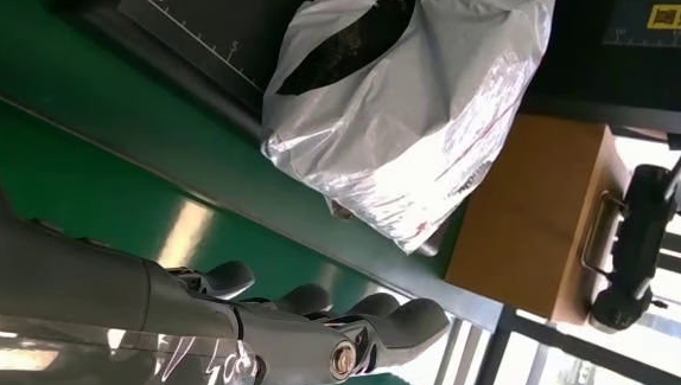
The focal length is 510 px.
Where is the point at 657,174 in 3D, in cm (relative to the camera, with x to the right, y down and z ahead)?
(33.1, -1.9, 55.1)

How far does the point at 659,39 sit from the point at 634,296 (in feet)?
0.87

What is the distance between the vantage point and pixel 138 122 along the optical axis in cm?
24.5

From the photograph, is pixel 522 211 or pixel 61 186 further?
pixel 522 211

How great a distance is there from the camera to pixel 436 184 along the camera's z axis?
0.904ft

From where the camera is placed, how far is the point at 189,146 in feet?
0.89

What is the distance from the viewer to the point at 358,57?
0.25 meters

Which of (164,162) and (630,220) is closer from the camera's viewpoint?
(164,162)

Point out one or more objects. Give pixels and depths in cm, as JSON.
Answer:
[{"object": "package", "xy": [426, 79], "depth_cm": 23.9}]

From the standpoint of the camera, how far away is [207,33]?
8.76 inches

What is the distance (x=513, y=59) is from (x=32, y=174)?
0.747 feet

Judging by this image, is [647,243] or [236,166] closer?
[236,166]

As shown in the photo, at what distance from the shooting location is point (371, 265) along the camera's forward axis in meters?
0.45

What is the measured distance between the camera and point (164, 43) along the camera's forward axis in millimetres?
208

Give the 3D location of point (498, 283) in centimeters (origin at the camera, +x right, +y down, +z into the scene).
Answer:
(16.3, 9.4, 54.3)

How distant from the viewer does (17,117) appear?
0.21m

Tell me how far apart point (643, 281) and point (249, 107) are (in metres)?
0.47

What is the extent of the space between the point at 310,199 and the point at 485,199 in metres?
0.28
